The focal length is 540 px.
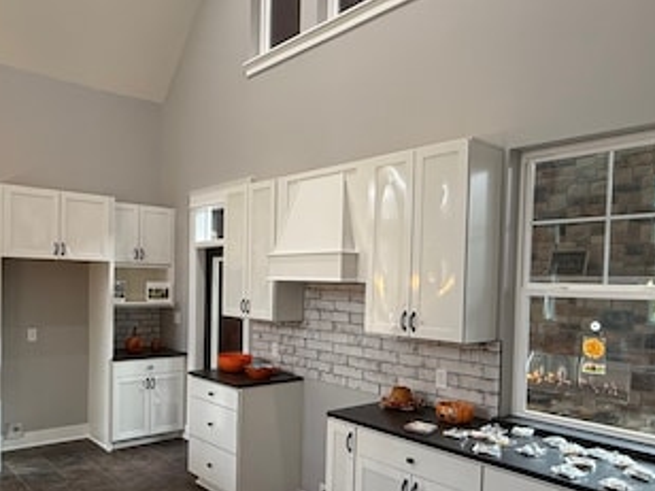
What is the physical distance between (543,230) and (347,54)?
1.94 m

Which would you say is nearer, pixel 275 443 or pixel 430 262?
pixel 430 262

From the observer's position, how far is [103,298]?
17.0 ft

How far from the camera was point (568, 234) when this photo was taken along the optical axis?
9.92 ft

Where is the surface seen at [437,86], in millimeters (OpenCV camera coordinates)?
(650, -950, 3530)

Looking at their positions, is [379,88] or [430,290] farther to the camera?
[379,88]

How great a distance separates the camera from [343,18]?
4093 mm

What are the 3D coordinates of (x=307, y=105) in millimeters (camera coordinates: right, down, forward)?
(-185, -1069, 4414)

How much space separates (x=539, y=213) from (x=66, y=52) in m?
4.68

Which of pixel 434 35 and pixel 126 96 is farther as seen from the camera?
pixel 126 96

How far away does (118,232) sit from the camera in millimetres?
5394

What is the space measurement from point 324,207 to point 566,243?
4.94 feet

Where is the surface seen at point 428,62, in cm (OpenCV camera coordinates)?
(60, -111, 358)

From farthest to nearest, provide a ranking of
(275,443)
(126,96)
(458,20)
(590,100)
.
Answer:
(126,96), (275,443), (458,20), (590,100)

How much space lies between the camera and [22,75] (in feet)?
17.4

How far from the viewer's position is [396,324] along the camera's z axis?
325 cm

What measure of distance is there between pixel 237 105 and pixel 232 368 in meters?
2.44

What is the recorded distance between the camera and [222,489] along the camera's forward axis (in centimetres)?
396

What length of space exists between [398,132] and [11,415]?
4536 millimetres

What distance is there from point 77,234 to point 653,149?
14.9 ft

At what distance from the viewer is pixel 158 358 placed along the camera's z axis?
17.3 feet

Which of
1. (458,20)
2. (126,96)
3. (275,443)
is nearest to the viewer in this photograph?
(458,20)

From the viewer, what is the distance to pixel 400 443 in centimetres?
278
